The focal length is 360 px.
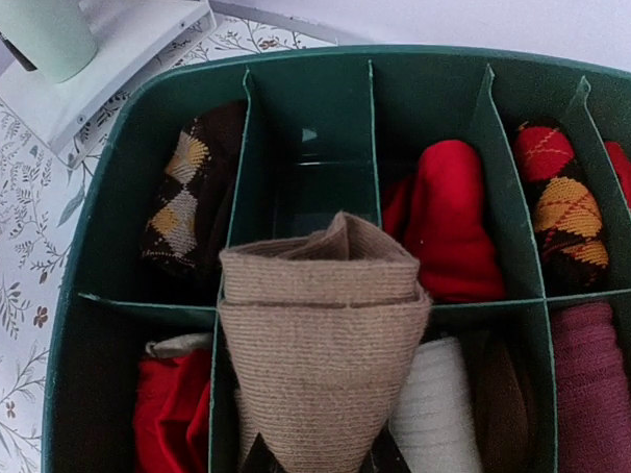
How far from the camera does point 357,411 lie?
0.223ft

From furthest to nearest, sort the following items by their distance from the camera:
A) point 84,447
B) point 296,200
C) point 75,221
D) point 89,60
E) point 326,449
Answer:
point 89,60 > point 75,221 > point 296,200 > point 84,447 > point 326,449

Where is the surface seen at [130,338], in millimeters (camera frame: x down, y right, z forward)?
(47, -85, 144)

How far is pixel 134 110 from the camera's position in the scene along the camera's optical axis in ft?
0.511

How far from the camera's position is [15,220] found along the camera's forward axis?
0.818ft

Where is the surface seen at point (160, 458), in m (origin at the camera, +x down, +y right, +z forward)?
(0.093, -0.065, 0.119)

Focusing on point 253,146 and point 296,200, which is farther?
point 296,200

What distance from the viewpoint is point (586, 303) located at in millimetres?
114

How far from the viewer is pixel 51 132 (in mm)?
237

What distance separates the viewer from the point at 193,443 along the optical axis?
11.3 centimetres

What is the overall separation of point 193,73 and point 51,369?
14.8 centimetres

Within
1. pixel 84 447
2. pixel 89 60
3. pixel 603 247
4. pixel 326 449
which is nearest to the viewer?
pixel 326 449

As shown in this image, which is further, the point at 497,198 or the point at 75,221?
the point at 75,221

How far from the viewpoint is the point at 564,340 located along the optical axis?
0.367 feet

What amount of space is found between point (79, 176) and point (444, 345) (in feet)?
0.978

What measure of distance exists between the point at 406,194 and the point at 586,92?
0.117 m

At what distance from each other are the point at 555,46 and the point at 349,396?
25.5 cm

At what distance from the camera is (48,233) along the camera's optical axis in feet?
0.771

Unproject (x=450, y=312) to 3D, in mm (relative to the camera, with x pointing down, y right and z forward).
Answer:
(27, 48, 118)

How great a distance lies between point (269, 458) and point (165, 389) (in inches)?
3.32

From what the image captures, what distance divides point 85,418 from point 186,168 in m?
0.125

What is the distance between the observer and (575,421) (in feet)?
0.314

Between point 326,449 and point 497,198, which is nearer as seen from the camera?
point 326,449
